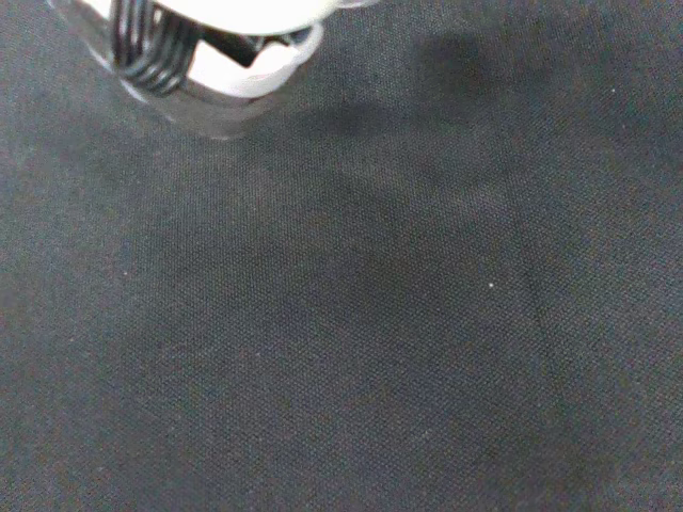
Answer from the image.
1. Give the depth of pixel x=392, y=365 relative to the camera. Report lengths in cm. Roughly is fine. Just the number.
15
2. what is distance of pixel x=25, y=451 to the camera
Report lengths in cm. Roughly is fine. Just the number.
15
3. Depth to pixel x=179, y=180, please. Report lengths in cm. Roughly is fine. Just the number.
17
